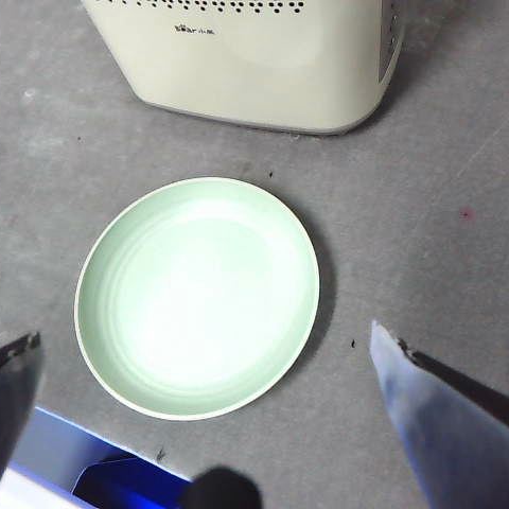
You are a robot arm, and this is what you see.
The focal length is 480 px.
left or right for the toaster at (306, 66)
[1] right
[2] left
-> 1
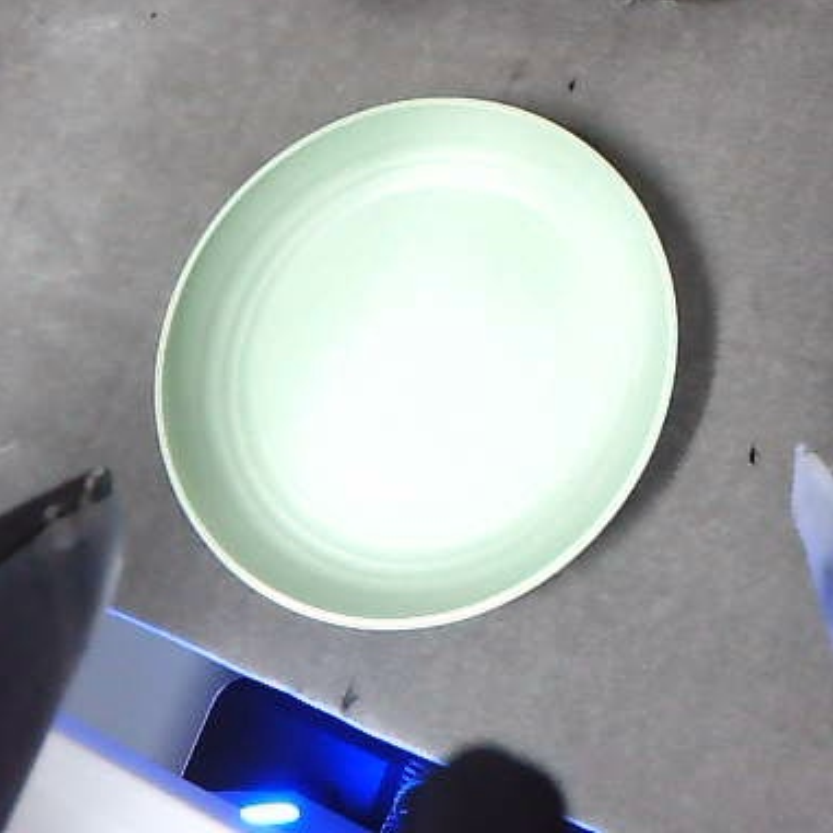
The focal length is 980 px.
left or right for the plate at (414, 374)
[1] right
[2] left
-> 2
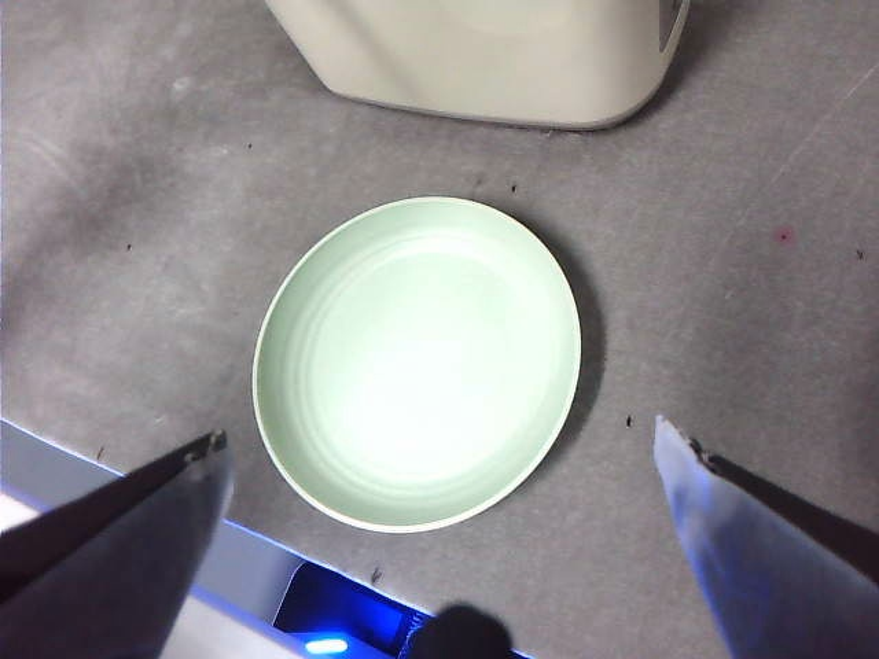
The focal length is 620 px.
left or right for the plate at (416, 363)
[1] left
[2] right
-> 1
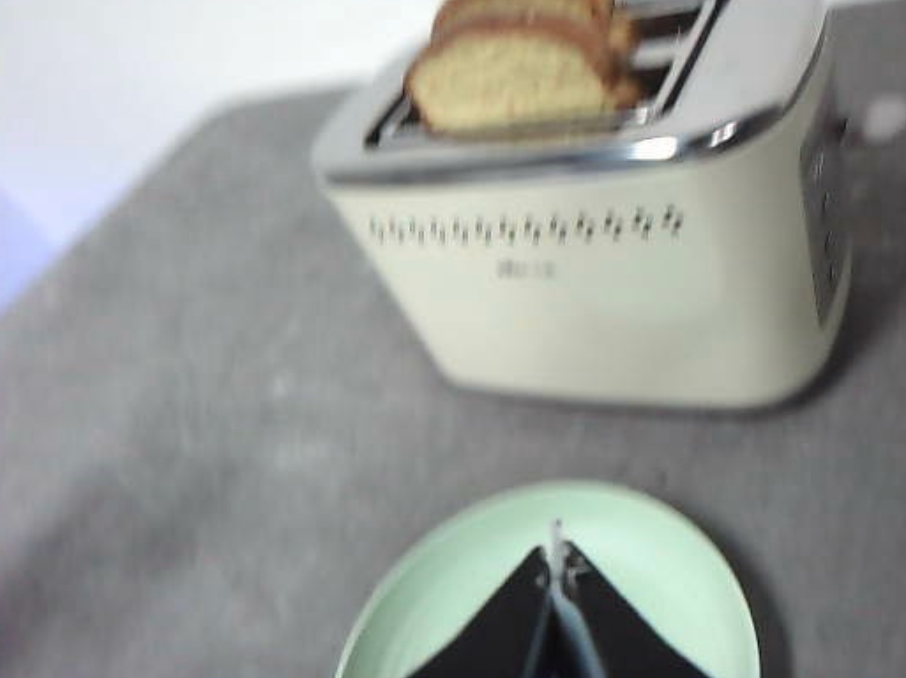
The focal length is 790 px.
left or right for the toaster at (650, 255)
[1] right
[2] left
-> 1
